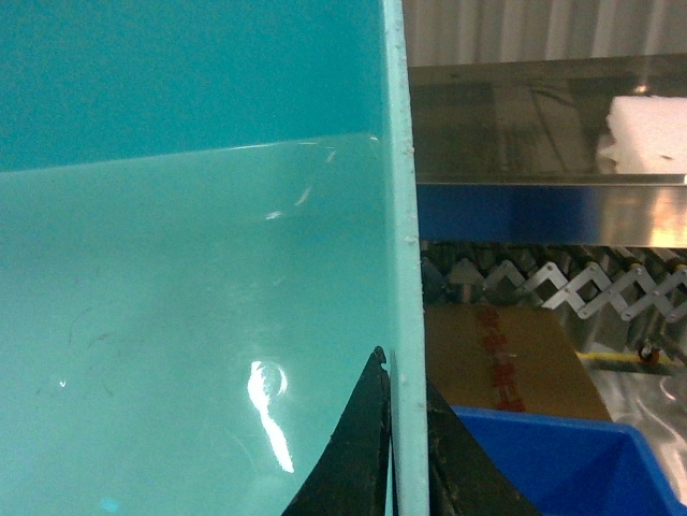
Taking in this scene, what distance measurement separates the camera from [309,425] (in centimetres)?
15.6

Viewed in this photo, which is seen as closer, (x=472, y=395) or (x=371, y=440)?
(x=371, y=440)

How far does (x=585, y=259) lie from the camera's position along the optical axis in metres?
1.256

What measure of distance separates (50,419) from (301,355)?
0.108 metres

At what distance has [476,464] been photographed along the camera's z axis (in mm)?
66

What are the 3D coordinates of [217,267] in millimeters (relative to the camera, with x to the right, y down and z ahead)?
(-59, 0, 188)

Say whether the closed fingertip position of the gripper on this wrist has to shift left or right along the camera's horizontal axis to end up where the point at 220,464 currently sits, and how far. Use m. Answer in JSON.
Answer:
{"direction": "left", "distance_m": 0.057}

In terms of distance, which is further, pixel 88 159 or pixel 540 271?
pixel 540 271

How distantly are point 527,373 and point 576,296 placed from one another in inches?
13.46

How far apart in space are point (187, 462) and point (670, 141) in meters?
0.734

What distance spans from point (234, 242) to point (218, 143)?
5.2cm

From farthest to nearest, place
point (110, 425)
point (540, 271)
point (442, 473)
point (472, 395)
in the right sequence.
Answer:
point (540, 271) → point (472, 395) → point (110, 425) → point (442, 473)

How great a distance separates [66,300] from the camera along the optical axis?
0.193 meters

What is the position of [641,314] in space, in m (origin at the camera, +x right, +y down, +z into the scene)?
(0.808, 0.135, 1.183)

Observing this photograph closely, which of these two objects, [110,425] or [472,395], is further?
[472,395]

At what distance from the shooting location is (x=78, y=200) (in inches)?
8.22

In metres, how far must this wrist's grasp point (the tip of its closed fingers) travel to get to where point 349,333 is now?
0.067

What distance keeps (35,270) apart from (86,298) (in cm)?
3.2

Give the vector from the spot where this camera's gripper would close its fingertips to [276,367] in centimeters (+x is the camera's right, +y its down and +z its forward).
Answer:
(-3.8, 1.6, 6.5)

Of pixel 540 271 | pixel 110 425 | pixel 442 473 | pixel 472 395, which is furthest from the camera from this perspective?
pixel 540 271

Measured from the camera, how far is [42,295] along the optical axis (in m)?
0.195

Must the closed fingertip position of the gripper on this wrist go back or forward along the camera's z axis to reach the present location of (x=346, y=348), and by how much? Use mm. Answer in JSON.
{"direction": "forward", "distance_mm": 64}

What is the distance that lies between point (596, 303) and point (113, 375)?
4.182ft

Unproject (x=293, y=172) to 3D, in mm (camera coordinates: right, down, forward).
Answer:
(-26, -43, 195)

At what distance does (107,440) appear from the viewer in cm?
16.7

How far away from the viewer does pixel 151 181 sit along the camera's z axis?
207mm

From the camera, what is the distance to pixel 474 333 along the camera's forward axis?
3.790ft
